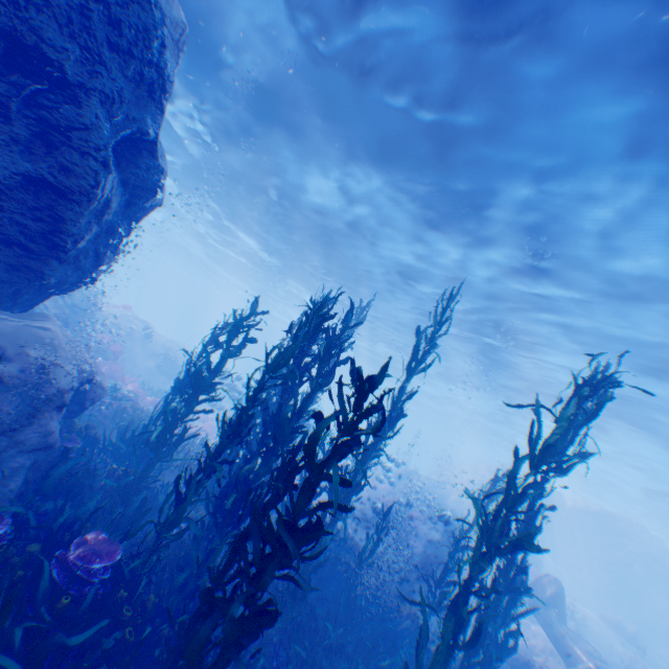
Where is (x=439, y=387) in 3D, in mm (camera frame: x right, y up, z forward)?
(11434, -5745, 36406)

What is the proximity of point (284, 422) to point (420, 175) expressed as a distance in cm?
914

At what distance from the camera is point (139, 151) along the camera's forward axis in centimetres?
691

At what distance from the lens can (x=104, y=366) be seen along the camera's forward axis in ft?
50.4

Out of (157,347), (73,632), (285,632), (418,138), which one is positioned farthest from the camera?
(157,347)

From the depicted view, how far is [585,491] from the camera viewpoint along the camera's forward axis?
45.0m

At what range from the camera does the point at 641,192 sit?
7.78 metres

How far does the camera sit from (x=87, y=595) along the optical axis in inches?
192

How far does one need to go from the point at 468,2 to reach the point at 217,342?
28.8 feet

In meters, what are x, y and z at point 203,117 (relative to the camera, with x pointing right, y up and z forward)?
(-5.75, 9.51, 14.66)

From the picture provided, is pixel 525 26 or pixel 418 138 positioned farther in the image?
pixel 418 138

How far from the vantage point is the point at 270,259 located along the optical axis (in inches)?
1105

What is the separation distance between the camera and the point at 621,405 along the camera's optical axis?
57.7 ft

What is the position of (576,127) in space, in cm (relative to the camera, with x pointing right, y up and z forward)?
(528, 453, 730)

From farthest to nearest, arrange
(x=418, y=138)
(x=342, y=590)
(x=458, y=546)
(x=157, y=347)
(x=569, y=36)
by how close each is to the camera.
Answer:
1. (x=157, y=347)
2. (x=418, y=138)
3. (x=458, y=546)
4. (x=342, y=590)
5. (x=569, y=36)

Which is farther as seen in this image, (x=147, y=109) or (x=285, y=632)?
(x=285, y=632)

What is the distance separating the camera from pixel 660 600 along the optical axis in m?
25.2

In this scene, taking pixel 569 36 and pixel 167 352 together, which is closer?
pixel 569 36

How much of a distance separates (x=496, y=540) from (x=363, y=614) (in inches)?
207

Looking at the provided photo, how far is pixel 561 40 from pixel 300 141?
866cm

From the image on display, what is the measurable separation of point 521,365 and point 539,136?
49.4 feet

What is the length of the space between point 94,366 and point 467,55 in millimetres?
10966

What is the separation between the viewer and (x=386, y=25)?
7.53 metres
